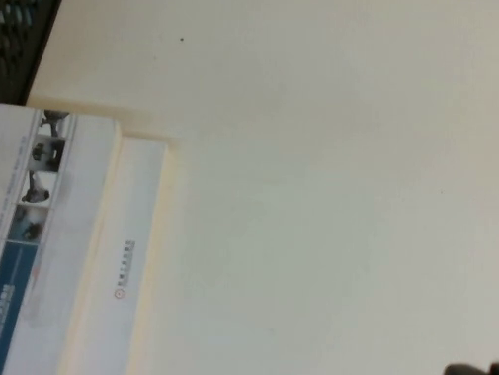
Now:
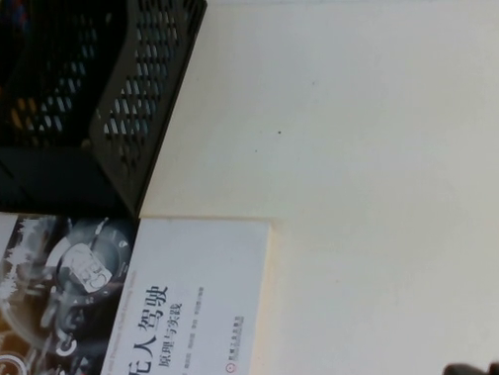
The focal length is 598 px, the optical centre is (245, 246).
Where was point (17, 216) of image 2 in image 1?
out of view
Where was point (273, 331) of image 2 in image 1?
[165, 257]
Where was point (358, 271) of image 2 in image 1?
[254, 198]
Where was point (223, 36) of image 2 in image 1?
out of view
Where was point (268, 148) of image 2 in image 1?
[168, 56]
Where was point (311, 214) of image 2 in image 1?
[211, 134]
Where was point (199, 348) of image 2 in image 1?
[86, 272]
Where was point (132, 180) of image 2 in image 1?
[13, 80]
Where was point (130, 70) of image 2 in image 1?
out of view
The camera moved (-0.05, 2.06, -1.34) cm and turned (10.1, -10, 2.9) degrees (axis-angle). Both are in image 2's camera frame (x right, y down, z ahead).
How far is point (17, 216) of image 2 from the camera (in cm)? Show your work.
Match in image 1: out of view, so can't triangulate
Estimated depth ≈ 49.1 cm
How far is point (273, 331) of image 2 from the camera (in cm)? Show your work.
Match in image 1: (165, 257)
Lens distortion: small
Corrected for the turn = (165, 257) rotated by (-10.1, 10, -2.9) degrees = (273, 365)
Parallax in y = 365 − 331 = 34 px
Pixels from centre = 365 − 246 = 119 px
Depth = (focal length × move down − pixels from centre × move ahead) / parallax = (598 × 2.06 − 119 × (-1.34)) / 34 = (1231.88 − (-159.46)) / 34 = 1391.34 / 34 = 40.9 cm
